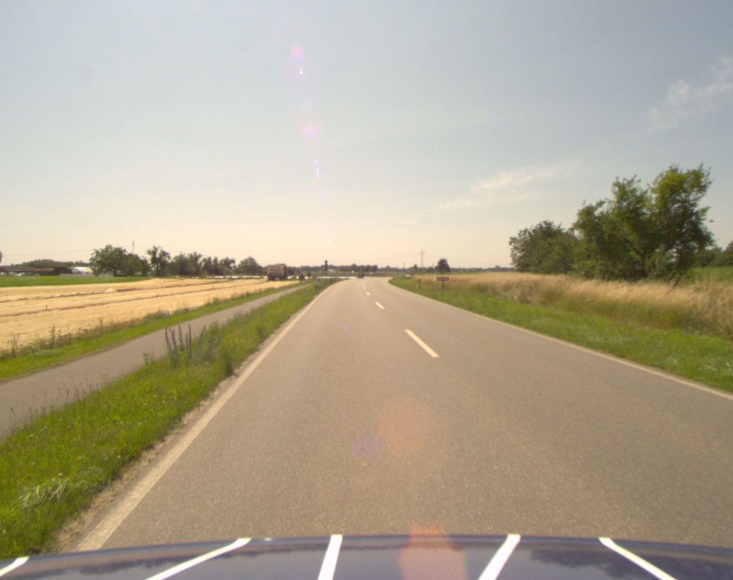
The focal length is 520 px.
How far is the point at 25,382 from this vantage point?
9.88 meters

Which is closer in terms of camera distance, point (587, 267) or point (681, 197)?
point (681, 197)

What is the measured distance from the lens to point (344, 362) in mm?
9355

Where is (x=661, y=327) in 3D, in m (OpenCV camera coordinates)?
(7.75, 0.98, 14.43)

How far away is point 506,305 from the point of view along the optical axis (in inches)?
906

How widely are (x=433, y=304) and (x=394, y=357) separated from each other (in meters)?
15.4

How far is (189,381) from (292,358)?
2.65m

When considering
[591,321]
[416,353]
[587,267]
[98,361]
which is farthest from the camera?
[587,267]

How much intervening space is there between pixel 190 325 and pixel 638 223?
20143mm

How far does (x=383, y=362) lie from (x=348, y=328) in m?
5.08

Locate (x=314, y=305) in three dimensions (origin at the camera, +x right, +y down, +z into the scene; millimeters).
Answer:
(-2471, 694, 24052)

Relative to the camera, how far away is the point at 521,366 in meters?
9.07

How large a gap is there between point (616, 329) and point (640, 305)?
2679 millimetres

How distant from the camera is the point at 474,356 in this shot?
10171mm

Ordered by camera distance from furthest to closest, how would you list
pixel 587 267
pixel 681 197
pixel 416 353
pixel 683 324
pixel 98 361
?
pixel 587 267, pixel 681 197, pixel 683 324, pixel 98 361, pixel 416 353

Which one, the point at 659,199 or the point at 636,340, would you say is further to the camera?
the point at 659,199

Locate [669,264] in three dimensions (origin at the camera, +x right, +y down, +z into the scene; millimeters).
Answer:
(12356, -1047, 22319)

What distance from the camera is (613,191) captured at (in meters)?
25.0

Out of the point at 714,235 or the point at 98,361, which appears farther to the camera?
the point at 714,235

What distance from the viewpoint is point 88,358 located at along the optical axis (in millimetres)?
12540

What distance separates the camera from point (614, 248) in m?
24.6

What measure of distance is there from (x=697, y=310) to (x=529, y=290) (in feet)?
40.0

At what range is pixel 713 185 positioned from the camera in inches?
915
